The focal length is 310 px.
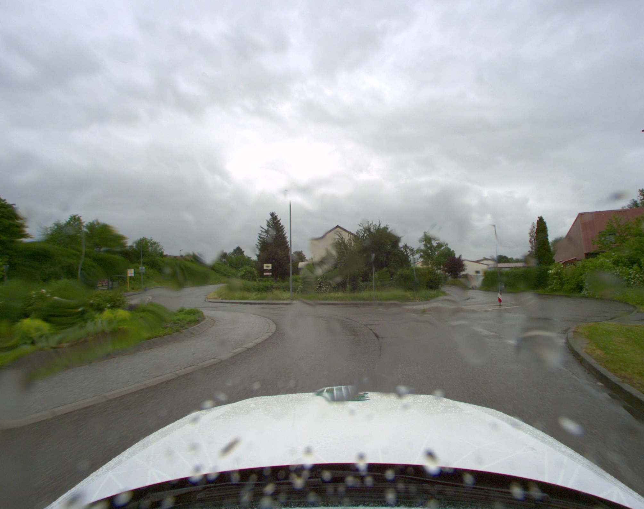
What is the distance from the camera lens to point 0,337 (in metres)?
6.68

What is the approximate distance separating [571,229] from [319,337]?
3913cm

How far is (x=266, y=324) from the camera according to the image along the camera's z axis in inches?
379

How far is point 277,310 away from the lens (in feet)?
47.3

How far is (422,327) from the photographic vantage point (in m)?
9.04

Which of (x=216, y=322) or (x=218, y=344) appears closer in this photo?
(x=218, y=344)

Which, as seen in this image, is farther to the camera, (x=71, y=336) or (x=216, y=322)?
(x=216, y=322)

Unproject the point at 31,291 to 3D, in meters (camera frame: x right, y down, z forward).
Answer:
(-7.88, 1.02, 8.87)

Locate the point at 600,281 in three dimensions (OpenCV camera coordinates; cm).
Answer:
(2010, 187, 2115)

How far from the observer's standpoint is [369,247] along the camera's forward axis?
34958mm

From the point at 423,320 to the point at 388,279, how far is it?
19.7 m

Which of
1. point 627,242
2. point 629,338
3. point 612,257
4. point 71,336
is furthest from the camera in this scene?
point 612,257

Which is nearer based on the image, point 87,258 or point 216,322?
point 216,322

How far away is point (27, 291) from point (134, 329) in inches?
153

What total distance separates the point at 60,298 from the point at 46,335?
351 cm

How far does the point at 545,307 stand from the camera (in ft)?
50.1

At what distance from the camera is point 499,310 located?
1401 cm

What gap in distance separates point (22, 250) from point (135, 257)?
3600 centimetres

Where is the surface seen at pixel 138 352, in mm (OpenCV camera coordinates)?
(-3509, 1856, 6057)

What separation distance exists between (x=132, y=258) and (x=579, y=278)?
79.6 meters

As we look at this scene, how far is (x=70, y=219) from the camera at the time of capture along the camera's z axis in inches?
1809

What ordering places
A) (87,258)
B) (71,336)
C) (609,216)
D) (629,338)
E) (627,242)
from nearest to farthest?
(71,336)
(629,338)
(627,242)
(609,216)
(87,258)

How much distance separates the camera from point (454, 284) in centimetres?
5817
